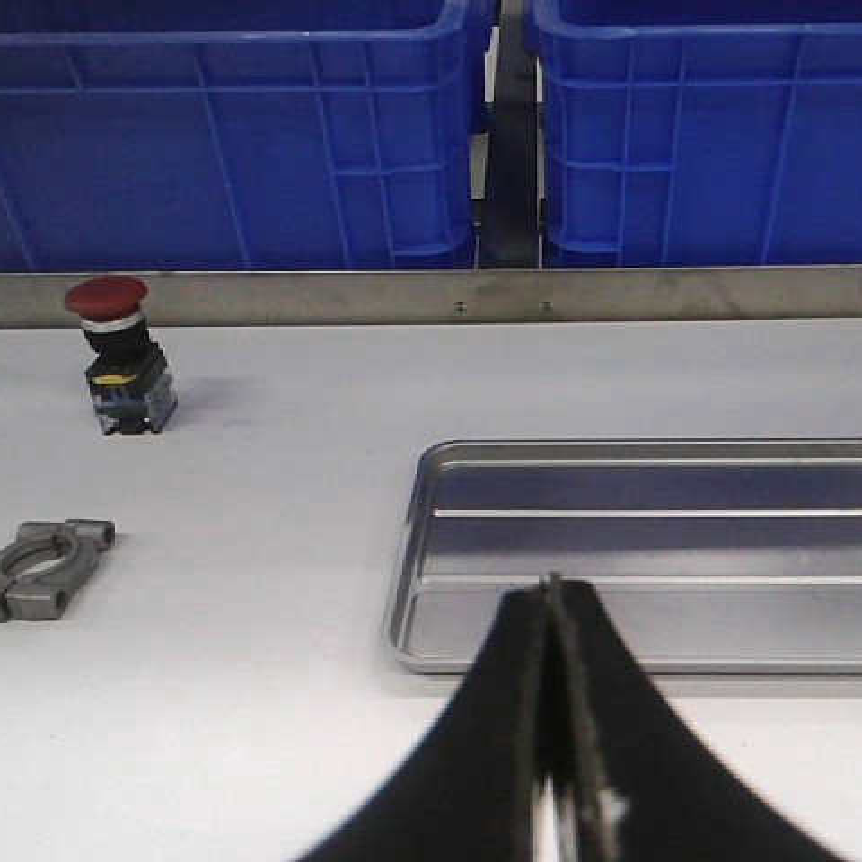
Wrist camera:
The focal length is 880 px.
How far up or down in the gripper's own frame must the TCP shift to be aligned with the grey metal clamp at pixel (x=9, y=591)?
down by 11.6 centimetres
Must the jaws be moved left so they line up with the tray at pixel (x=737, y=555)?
no
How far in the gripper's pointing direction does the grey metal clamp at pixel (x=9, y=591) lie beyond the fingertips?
~20.3 centimetres
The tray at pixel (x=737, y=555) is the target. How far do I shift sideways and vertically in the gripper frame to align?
right by 8.3 centimetres / down by 11.4 centimetres
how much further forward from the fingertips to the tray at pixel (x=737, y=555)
~22.3 centimetres
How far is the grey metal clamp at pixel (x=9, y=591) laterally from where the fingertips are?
left by 20.6 centimetres
